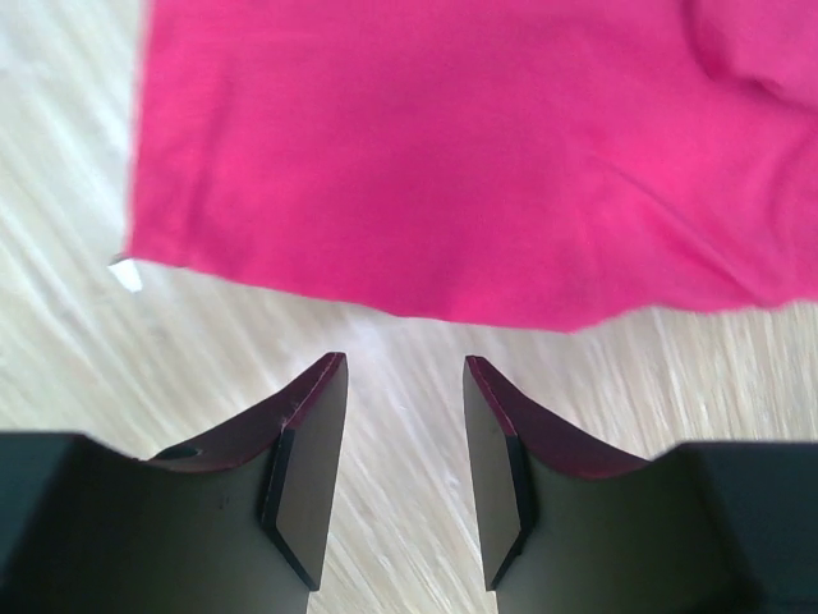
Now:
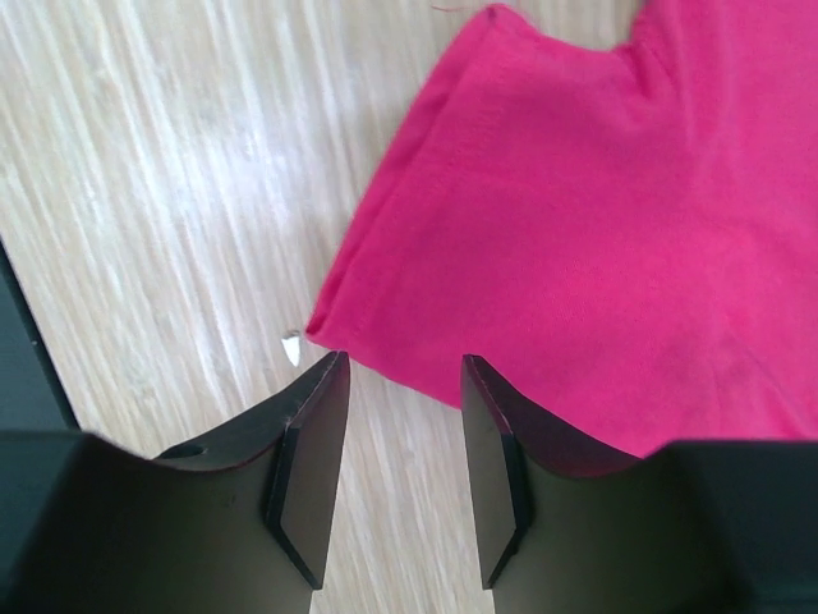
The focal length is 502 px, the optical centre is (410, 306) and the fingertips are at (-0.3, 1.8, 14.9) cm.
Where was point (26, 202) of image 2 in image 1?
out of view
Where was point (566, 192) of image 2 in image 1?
[357, 29]
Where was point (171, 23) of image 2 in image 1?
out of view
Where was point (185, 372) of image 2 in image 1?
[26, 322]
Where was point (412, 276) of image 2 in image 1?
[220, 167]
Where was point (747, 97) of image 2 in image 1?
out of view
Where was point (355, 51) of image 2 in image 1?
out of view
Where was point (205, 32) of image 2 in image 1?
out of view
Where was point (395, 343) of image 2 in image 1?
[226, 243]
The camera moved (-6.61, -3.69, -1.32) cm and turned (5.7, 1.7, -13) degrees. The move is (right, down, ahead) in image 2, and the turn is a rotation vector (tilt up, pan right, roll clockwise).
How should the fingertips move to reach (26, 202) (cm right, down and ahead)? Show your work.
Match in image 1: out of view, so can't triangulate
Depth ≈ 18.4 cm
Right of the camera ≈ -14.3 cm
Down from the camera ≈ -3.9 cm
Offset = (right, down, depth) − fingertips = (-14.3, -3.9, 18.4) − (-0.3, 1.8, 14.9) = (-14.0, -5.7, 3.5) cm
Would closing now pinch that exact spot? no
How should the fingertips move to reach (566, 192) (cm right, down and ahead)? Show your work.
Match in image 1: (357, 29)
Lens distortion: small
Corrected for the turn = (357, 29) rotated by (-5.7, -1.7, 13) degrees = (400, 84)
Shift in x = 400 − 566 = -166 px
Pixels from centre = 400 − 410 = -10 px
Depth = (focal length × move right − pixels from centre × move ahead) ÷ shift = (502 × (-6.61) − (-10) × (-1.32)) ÷ (-166) = (-3318.22 − 13.2) ÷ (-166) = -3331.42 ÷ (-166) = 20.1 cm
Right of the camera = (x − centre x) × depth ÷ focal length = (566 − 410) × 20.1 ÷ 502 = 6.2 cm
Down from the camera = (y − centre y) × depth ÷ focal length = (192 − 306) × 20.1 ÷ 502 = -4.6 cm
Offset = (right, down, depth) − fingertips = (6.2, -4.6, 20.1) − (-0.3, 1.8, 14.9) = (6.5, -6.4, 5.2) cm
Would closing now pinch that exact spot? no
